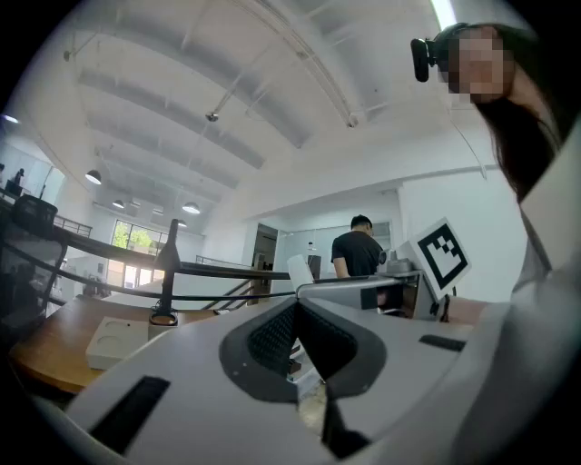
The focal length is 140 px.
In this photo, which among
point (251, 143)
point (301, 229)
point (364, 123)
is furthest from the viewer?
point (301, 229)

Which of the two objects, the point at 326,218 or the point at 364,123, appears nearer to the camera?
the point at 364,123

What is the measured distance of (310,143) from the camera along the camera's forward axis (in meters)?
2.565

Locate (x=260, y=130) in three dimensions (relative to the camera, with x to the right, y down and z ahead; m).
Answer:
(-0.714, -2.221, 2.533)

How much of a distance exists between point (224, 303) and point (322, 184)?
2751 mm

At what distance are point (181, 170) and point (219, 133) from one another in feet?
6.446

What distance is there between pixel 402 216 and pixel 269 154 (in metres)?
3.644

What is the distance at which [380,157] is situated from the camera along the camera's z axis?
60.59 inches

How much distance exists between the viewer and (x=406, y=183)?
4.554 feet

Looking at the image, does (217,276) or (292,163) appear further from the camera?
(292,163)

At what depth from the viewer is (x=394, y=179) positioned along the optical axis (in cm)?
139.6

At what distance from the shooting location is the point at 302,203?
7.902ft

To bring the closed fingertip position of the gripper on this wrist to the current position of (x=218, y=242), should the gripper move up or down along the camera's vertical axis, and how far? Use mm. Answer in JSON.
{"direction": "down", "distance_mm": 287}

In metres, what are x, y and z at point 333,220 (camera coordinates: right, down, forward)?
(1.167, -0.354, 3.847)

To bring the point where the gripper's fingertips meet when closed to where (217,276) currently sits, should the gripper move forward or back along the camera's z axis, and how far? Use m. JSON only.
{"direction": "forward", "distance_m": 0.792}

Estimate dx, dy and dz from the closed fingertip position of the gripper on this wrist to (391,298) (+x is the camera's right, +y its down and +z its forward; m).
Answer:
(0.088, 0.011, -0.001)

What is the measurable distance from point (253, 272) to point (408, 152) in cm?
227.6

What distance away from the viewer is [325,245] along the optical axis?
3.916m

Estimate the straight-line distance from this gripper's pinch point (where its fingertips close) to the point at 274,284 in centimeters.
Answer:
466.3

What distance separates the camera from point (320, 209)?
3803mm

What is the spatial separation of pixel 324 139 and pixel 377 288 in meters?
2.930

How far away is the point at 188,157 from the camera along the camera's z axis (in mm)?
3139

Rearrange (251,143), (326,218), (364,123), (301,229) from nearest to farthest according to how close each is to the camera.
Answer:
(364,123) → (251,143) → (326,218) → (301,229)

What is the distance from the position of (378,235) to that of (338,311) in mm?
3831

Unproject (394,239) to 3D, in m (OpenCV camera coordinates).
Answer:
(2.444, 0.164, 2.873)

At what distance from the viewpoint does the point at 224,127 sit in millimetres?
2454

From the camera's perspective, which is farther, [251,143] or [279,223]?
[279,223]
